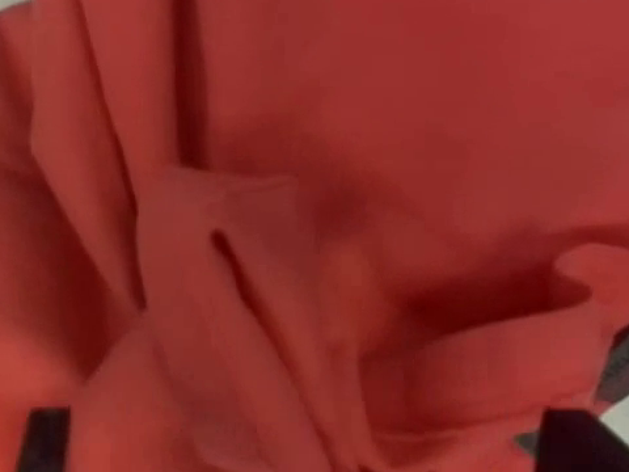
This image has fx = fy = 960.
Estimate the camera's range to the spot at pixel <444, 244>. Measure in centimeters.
23.0
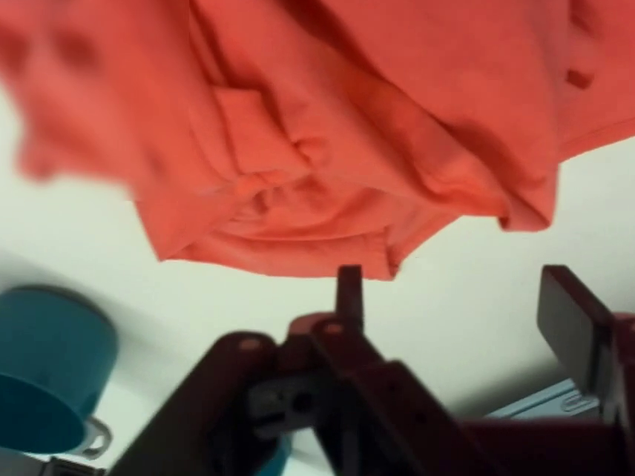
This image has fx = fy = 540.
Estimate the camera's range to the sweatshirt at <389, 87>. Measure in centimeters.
26.2
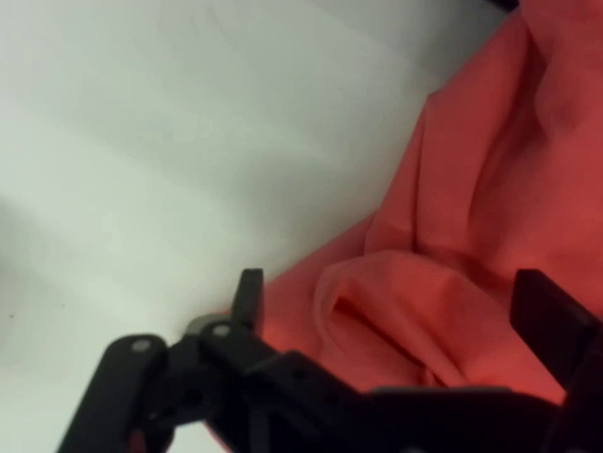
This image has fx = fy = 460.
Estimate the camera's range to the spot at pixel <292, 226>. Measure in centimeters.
22.7
